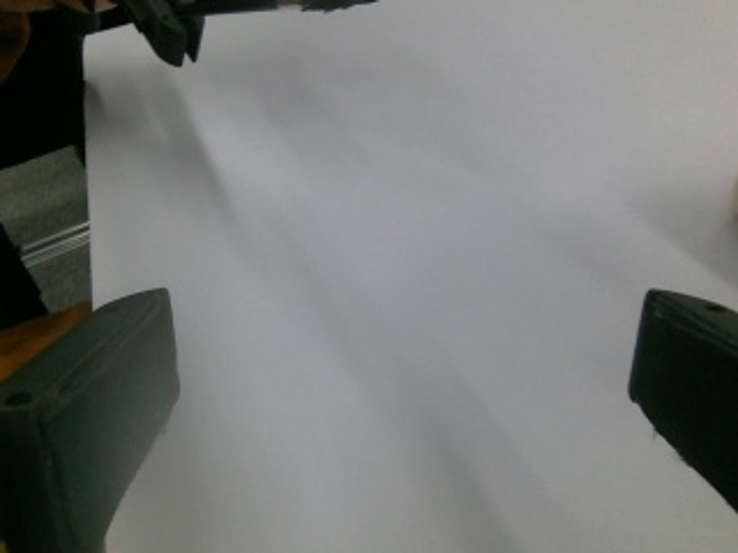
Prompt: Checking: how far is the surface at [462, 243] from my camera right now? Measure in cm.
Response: 24.2cm.

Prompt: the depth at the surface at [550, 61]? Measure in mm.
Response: 337mm.

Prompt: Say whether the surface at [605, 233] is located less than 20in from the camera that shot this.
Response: Yep.

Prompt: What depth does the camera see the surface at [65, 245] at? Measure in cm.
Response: 131.8cm.

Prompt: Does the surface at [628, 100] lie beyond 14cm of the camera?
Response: Yep.

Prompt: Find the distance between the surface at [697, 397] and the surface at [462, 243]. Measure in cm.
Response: 16.7cm.

